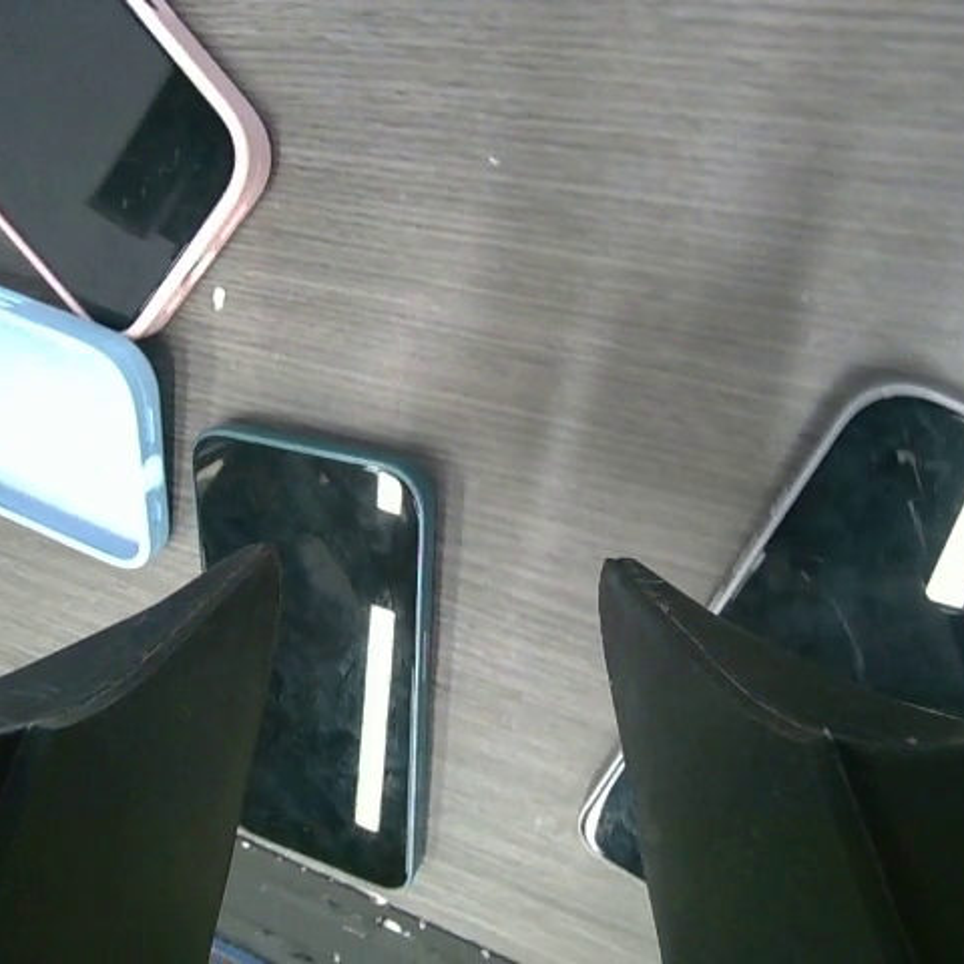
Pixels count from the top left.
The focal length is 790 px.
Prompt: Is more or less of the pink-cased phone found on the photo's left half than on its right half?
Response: more

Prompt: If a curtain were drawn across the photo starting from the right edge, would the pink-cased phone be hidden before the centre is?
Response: no

